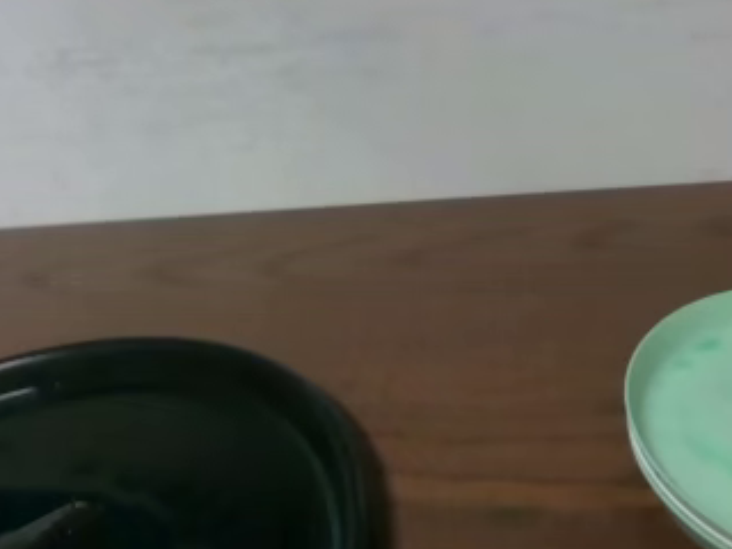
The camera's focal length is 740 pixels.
In the real scene, the point at column 245, row 353 and the point at column 607, row 481 are separated by 8.4 inches, point to point.
In the real scene, the point at column 680, row 168 and the point at column 3, row 460 are separated by 19.5 inches, point to point.
In the real scene, the point at column 314, row 72 and the point at column 273, row 245 are separated by 5.5 inches, point to point.
The distance between the lens and the point at column 607, row 481 is 12.5 inches.
The point at column 273, row 245 is at a depth of 23.7 inches.
